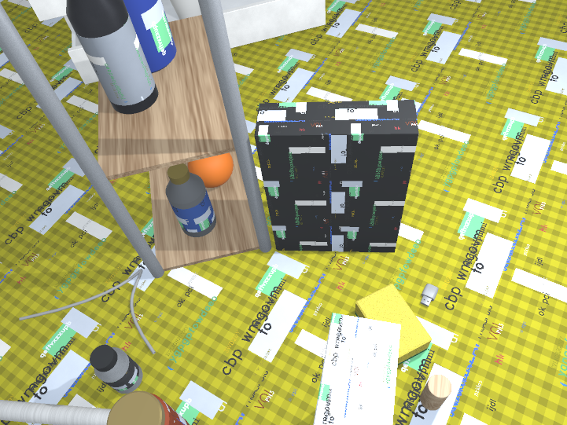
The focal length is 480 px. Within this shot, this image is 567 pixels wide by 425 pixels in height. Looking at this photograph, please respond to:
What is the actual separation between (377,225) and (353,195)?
7.8 centimetres

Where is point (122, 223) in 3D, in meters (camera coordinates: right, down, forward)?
(-0.209, 0.014, 0.616)

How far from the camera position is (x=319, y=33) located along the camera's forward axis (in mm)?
1064

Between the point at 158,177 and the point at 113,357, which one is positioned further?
the point at 158,177

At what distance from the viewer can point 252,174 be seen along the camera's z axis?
1.962 ft

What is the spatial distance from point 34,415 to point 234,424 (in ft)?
0.854

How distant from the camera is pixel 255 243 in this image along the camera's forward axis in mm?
755

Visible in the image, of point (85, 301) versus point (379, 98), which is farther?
point (379, 98)

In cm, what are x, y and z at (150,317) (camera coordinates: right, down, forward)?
(-19.7, 15.6, 70.5)

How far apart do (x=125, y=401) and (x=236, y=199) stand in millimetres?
385

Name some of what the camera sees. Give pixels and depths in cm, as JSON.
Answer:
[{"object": "jar", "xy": [147, 424], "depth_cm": 49.3}, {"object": "bottle", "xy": [189, 201], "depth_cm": 69.6}]

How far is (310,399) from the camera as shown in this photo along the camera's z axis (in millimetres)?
620

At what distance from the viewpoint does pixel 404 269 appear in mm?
715

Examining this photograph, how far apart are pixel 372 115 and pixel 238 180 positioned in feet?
1.128

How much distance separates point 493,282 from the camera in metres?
0.692

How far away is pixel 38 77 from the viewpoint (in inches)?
16.90

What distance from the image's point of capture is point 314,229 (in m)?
0.695
